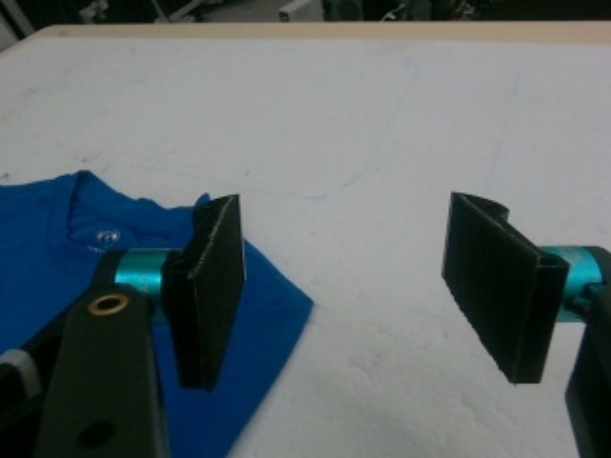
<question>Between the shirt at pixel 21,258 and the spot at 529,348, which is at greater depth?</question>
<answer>shirt at pixel 21,258</answer>
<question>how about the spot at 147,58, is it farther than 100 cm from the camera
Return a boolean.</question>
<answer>false</answer>
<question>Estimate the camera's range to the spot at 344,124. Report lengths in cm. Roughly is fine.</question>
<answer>29</answer>
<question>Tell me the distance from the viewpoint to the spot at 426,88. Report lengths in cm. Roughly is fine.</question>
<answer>30</answer>
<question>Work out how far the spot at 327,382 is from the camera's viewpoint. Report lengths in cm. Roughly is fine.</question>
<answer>17</answer>
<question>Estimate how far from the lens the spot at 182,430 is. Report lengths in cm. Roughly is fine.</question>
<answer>17</answer>
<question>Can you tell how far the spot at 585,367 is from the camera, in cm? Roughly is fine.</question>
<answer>7</answer>
